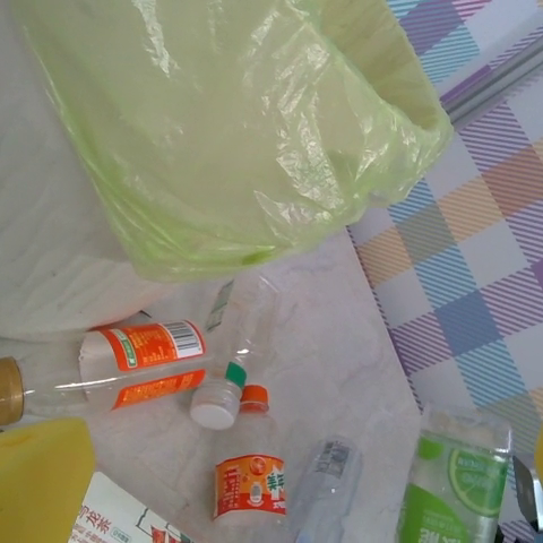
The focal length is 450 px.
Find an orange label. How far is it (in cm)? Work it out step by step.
Pixel: (250, 481)
Edge pixels: (215, 487), (282, 484)
Size in the image = sqrt((282 - 215)^2 + (487 - 484)^2) = 67 px
Physical size: about 5.5 cm
Distance from the camera = focal length * physical size / size in the image = 450 * 5.5 / 67 = 36.9 cm
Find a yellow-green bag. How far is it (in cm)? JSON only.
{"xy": [240, 129], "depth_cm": 15.0}
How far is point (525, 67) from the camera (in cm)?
69.5
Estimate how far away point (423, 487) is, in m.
0.288
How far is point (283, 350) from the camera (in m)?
0.537
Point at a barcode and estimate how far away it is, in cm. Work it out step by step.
Pixel: (187, 342)
Edge pixels: (176, 322), (193, 355)
Size in the image = sqrt((193 - 176)^2 + (355 - 322)^2) = 37 px
Physical size: about 3.1 cm
Distance from the camera = focal length * physical size / size in the image = 450 * 3.1 / 37 = 37.7 cm
